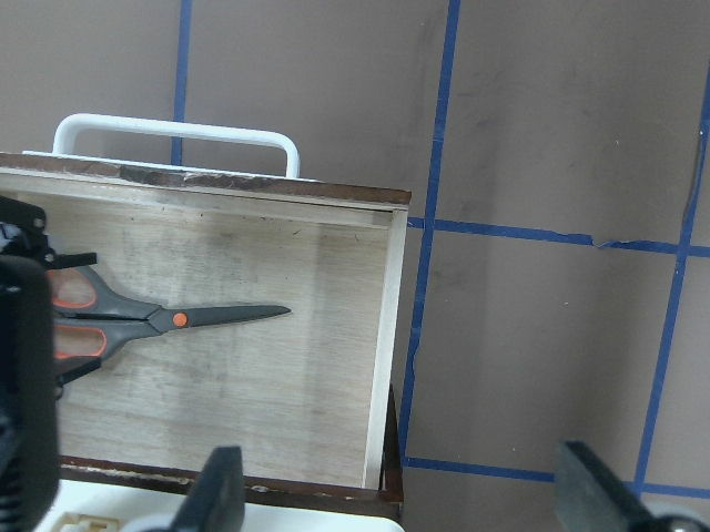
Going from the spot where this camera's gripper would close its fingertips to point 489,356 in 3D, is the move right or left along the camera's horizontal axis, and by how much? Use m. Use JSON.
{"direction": "right", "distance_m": 0.113}

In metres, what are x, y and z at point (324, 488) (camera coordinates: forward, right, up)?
(0.312, -0.023, -0.138)

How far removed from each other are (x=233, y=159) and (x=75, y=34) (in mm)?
184

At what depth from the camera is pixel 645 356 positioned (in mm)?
492

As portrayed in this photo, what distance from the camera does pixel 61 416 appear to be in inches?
14.89

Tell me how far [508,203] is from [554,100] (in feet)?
0.33

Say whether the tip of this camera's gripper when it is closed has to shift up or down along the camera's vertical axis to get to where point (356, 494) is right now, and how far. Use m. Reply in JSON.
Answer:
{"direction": "down", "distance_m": 0.081}

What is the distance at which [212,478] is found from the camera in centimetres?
12.4

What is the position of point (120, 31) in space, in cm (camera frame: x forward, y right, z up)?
(47.2, -22.3, 21.4)

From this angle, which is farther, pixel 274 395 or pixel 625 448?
pixel 625 448

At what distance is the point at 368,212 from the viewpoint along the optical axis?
0.34m

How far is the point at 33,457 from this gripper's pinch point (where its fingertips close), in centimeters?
11.2

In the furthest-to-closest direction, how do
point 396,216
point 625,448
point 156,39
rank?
point 625,448 → point 156,39 → point 396,216

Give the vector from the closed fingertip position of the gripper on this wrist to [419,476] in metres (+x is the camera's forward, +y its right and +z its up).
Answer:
(0.355, 0.048, -0.154)

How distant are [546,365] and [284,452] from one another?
10.61 inches

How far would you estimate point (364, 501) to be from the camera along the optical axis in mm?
307

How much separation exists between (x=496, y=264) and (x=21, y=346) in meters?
0.41

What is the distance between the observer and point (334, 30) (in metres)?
0.47

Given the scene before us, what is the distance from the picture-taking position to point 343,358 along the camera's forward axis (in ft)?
1.20

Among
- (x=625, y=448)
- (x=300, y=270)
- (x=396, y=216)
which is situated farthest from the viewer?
(x=625, y=448)

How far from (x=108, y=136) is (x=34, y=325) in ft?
1.25

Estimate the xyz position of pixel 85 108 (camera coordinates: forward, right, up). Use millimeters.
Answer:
(482, -260, 146)

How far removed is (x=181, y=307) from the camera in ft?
1.22

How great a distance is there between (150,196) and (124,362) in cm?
12.7

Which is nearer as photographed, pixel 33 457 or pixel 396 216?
pixel 33 457

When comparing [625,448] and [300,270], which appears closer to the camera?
[300,270]

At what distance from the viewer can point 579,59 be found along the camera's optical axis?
1.514 feet
